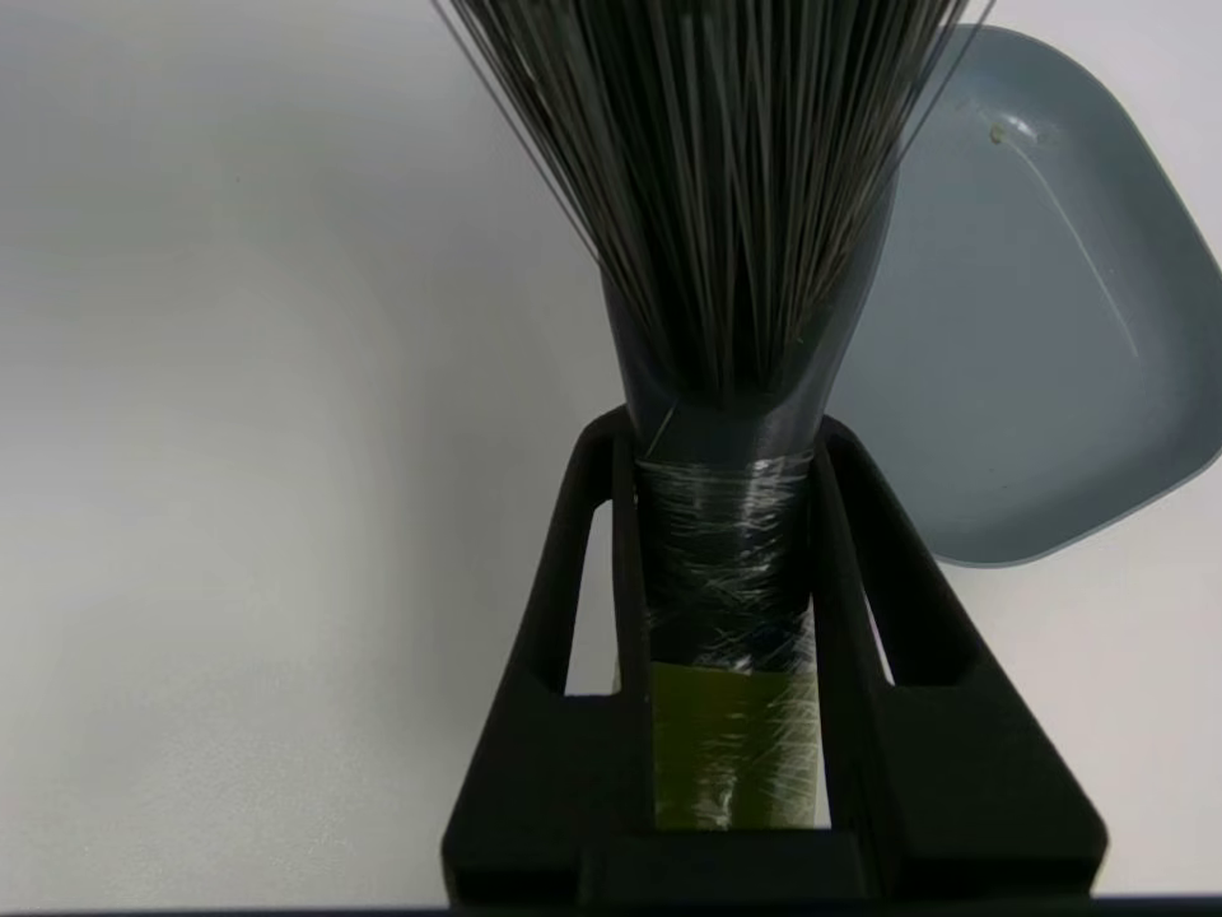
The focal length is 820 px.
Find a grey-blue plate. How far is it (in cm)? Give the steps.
Position in the image: (1038, 396)
Endpoints: (911, 152), (1130, 510)
Apparent size = √((1130 - 911)² + (510 - 152)²) = 420 px
True size ≈ 11.4 cm
Distance from the camera = focal length · true size / apparent size = 820 · 11.4 / 420 = 22.3 cm
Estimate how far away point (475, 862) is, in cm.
6.2
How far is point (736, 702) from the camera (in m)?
0.105
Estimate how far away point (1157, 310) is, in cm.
23.0
